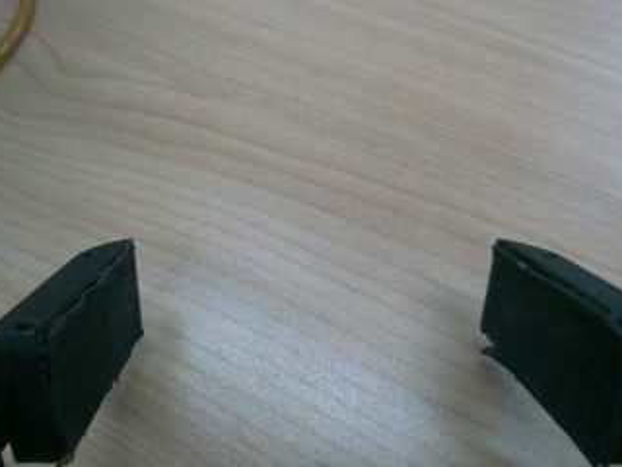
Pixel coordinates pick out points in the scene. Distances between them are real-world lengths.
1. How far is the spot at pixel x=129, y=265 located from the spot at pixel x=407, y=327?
Approx. 7.0 cm.
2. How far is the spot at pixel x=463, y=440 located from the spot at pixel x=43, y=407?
Approx. 8.8 cm.
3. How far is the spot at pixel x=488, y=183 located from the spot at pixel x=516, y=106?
Approx. 3.7 cm.
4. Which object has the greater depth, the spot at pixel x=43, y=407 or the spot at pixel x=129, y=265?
The spot at pixel x=129, y=265.
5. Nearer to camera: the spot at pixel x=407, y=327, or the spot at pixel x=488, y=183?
The spot at pixel x=407, y=327.
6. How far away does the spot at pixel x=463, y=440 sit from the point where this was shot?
Approx. 10.0 cm.
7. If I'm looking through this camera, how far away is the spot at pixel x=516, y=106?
Approx. 15.2 cm.
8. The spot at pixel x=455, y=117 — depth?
Approx. 14.9 cm.
